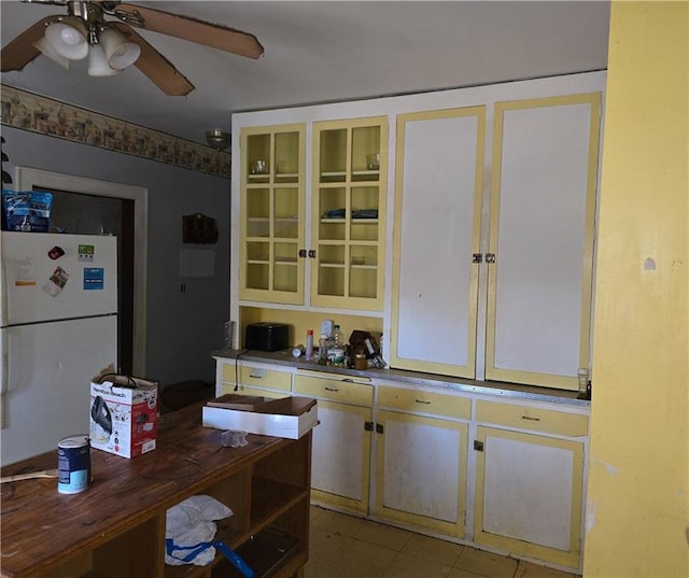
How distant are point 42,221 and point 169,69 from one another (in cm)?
126

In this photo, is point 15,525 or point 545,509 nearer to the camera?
point 15,525

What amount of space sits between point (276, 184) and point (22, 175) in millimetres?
1485

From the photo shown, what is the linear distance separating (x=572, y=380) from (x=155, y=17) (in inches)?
91.9

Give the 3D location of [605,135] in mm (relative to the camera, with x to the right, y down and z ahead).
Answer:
(505, -298, 1015)

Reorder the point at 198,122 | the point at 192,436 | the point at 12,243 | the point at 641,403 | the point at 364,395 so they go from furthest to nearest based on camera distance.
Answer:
the point at 198,122 → the point at 364,395 → the point at 12,243 → the point at 192,436 → the point at 641,403

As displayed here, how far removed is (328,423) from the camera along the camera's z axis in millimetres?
3096

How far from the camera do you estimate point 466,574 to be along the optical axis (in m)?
2.53

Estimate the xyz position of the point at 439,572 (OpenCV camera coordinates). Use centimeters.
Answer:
(46, 137, 254)

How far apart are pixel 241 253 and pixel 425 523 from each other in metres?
1.96

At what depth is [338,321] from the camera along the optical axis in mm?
3486

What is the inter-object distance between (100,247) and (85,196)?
905mm

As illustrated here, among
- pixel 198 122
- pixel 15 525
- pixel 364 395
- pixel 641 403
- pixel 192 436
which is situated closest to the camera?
pixel 641 403

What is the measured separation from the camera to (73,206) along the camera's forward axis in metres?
3.55

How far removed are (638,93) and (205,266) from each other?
13.2ft

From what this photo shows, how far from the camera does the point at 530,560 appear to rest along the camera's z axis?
2631 millimetres

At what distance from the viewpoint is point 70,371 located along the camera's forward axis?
279cm

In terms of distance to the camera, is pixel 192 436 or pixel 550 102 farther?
pixel 550 102

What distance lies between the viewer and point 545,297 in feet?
8.59

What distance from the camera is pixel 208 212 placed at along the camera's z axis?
4.63 m

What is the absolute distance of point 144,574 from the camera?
1437 mm

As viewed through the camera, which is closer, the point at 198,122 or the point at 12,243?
the point at 12,243

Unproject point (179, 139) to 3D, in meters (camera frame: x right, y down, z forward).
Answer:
(-1.33, -1.20, 4.22)
